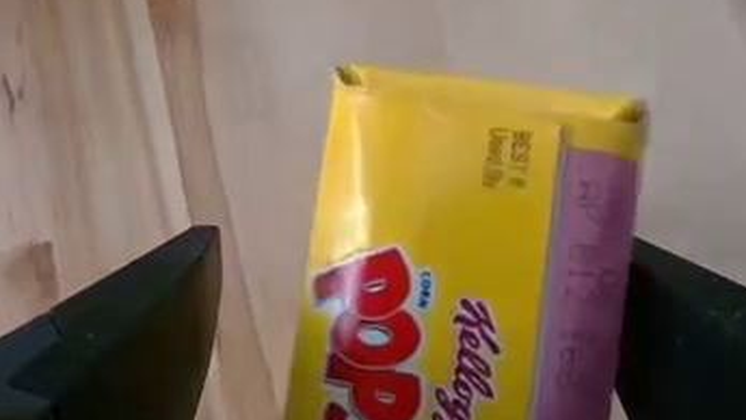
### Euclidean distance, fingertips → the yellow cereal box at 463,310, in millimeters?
About 28 millimeters.

